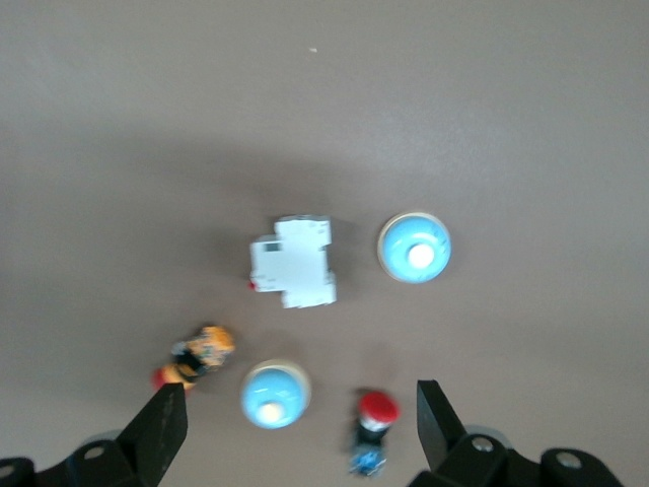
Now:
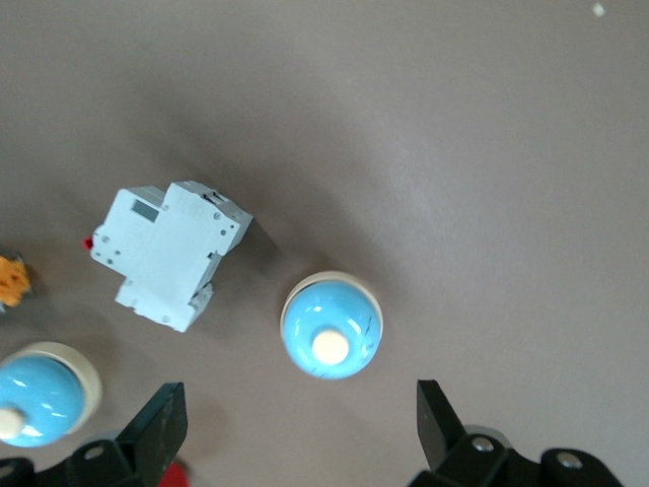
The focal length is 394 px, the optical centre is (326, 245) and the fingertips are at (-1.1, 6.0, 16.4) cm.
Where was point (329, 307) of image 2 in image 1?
[405, 236]
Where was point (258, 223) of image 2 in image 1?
[334, 217]
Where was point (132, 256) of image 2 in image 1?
[280, 276]
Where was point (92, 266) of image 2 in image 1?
[260, 298]
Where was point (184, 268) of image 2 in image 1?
[311, 265]
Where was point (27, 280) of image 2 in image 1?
[229, 333]
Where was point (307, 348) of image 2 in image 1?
[408, 266]
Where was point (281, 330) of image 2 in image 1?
[386, 269]
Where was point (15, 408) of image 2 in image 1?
[271, 402]
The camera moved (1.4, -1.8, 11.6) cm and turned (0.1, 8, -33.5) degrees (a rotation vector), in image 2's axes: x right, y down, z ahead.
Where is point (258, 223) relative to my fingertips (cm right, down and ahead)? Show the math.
Match in image 1: (334, 217)
Lens distortion: small
With the camera's turn undone = (334, 217) rotated by (-0.1, -8, 33.5) degrees = (296, 211)
Parallax in x = 296 − 258 = 38 px
Pixels from centre = 296 − 326 = -30 px
Depth = (focal length × move right − pixels from centre × move ahead) / parallax = (394 × 1.4 − (-30) × 11.6) / 38 = (551.6 − (-348)) / 38 = 899.6 / 38 = 23.7 cm
Right of the camera = (x − centre x) × depth / focal length = (258 − 326) × 23.7 / 394 = -4.1 cm
Down from the camera = (y − centre y) × depth / focal length = (223 − 245) × 23.7 / 394 = -1.3 cm
Offset = (right, down, depth) − fingertips = (-4.1, -1.3, 23.7) − (-1.1, 6.0, 16.4) = (-3.0, -7.3, 7.3) cm
If I closed now, would that point be between the fingertips? no
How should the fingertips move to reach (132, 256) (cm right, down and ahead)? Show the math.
Match in image 1: (280, 276)
Lens distortion: small
With the camera's turn undone = (280, 276) rotated by (-0.1, -8, 33.5) degrees = (216, 230)
Parallax in x = 216 − 132 = 84 px
Pixels from centre = 216 − 326 = -110 px
Depth = (focal length × move right − pixels from centre × move ahead) / parallax = (394 × 1.4 − (-110) × 11.6) / 84 = (551.6 − (-1276)) / 84 = 1827.6 / 84 = 21.8 cm
Right of the camera ≈ -10.9 cm
Down from the camera ≈ 0.6 cm
Offset = (right, down, depth) − fingertips = (-10.9, 0.6, 21.8) − (-1.1, 6.0, 16.4) = (-9.8, -5.4, 5.4) cm
If I closed now, would that point be between the fingertips? no
